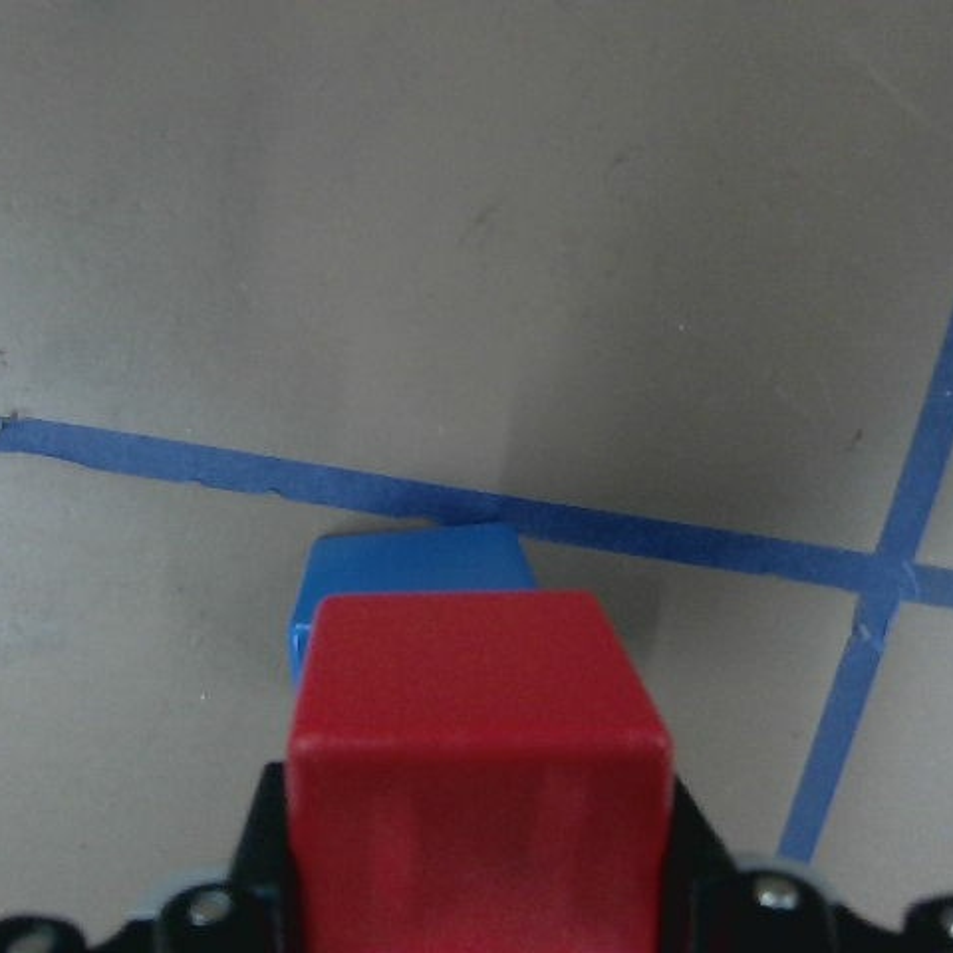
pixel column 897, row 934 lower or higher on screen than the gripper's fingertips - Lower
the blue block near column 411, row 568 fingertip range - 53 millimeters
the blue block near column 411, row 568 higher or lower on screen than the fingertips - Higher
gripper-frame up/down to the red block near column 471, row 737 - Up: 27 millimeters
